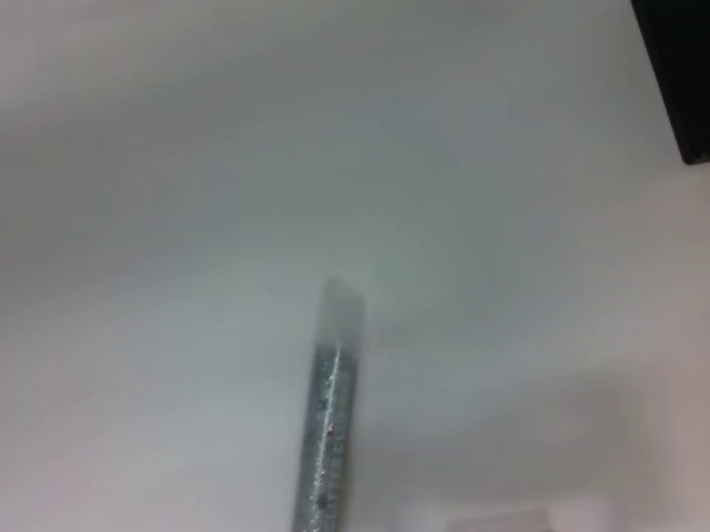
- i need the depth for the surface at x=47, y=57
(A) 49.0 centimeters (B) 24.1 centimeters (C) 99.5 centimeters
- (B)
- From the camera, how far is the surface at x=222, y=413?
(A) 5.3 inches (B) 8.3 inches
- (B)
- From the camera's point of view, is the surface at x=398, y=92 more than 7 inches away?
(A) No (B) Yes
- (B)
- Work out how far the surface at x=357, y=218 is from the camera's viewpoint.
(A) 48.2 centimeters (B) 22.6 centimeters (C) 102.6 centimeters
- (B)
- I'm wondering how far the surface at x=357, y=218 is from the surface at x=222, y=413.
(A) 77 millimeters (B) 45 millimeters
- (A)
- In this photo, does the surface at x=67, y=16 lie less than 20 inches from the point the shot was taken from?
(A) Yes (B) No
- (A)
